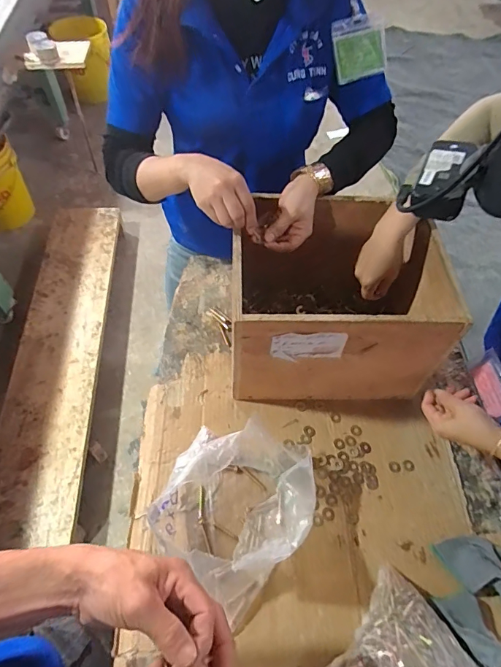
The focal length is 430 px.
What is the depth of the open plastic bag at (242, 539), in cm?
62.2
